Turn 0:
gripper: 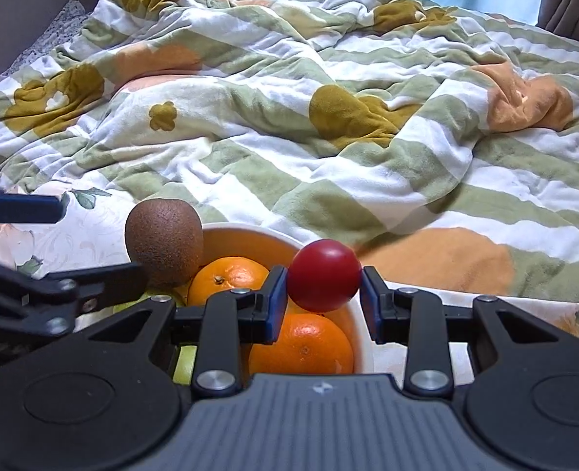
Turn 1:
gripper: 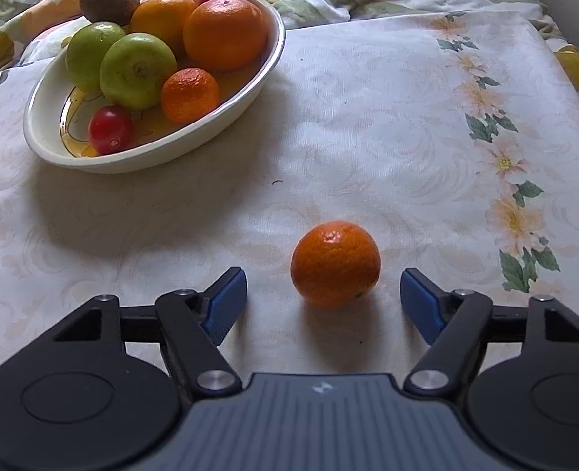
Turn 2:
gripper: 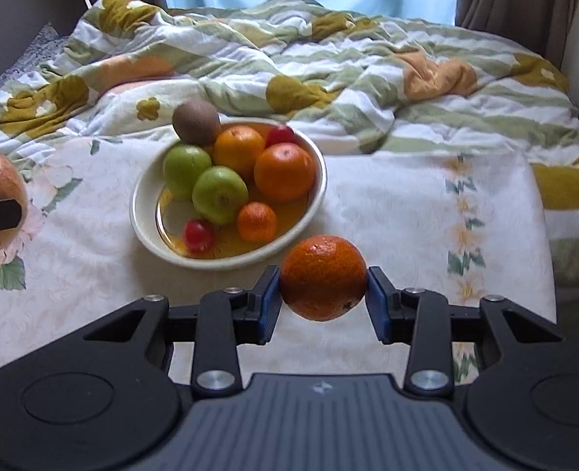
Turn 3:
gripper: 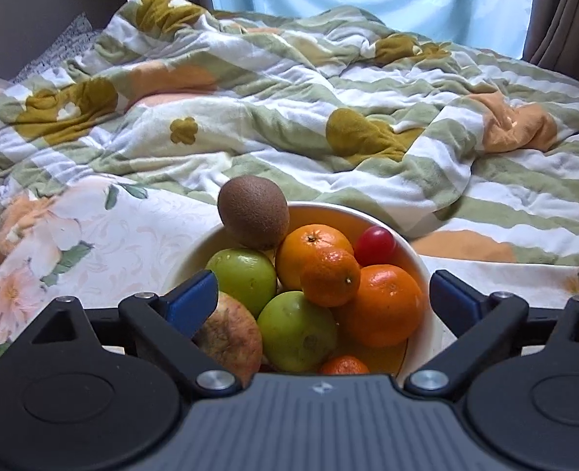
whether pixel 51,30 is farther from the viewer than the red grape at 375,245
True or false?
True.
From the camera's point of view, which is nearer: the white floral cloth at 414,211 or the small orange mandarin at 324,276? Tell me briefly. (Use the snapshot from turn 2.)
The small orange mandarin sits closer.
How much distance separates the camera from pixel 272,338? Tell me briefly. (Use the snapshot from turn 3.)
8.6 in, roughly.
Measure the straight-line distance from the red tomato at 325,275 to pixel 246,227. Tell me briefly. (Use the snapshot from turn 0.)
I'd say 5.0 in.
